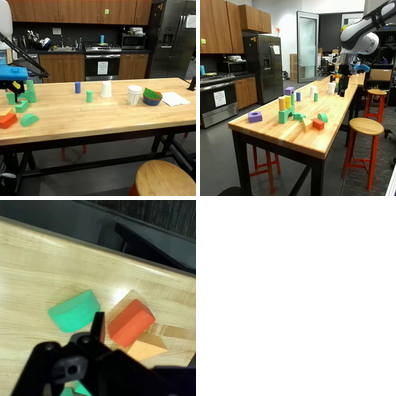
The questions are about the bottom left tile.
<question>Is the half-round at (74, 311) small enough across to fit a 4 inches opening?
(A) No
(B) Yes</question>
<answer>(B) Yes</answer>
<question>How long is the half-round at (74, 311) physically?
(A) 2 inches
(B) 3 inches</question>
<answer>(B) 3 inches</answer>
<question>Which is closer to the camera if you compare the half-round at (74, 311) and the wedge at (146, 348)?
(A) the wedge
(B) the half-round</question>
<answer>(B) the half-round</answer>
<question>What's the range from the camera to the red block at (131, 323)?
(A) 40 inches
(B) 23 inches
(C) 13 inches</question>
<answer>(C) 13 inches</answer>
